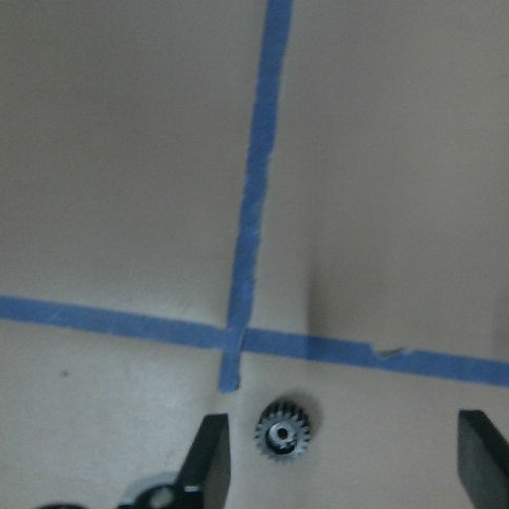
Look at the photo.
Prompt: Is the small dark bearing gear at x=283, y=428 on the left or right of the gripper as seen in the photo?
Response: Left.

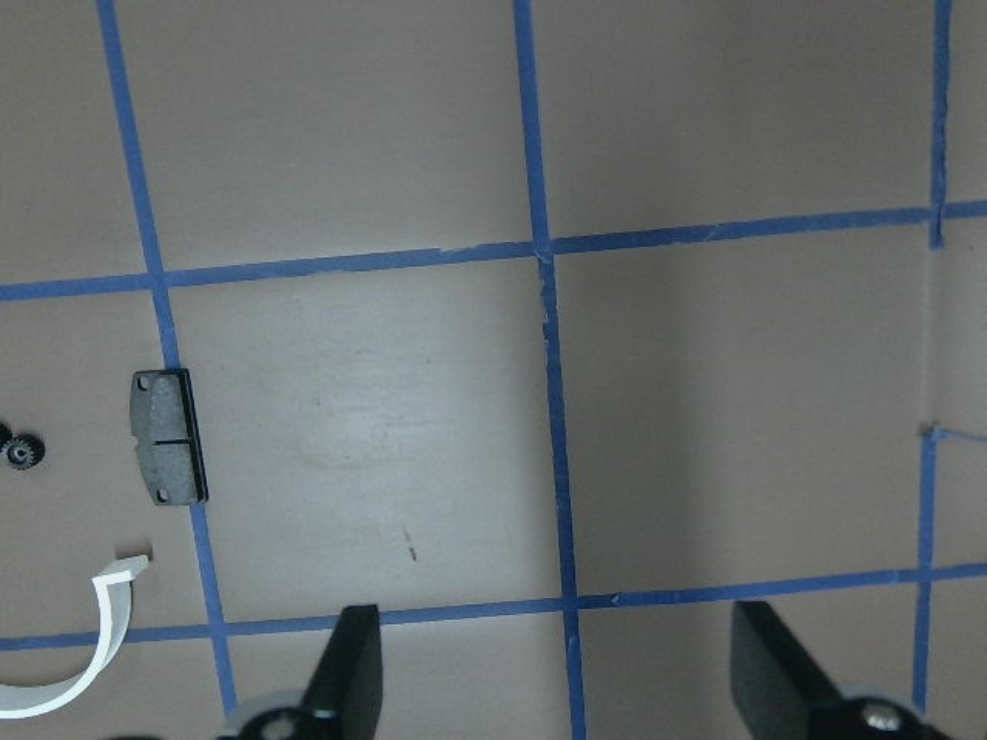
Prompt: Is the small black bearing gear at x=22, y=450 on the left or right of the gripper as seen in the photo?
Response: Left.

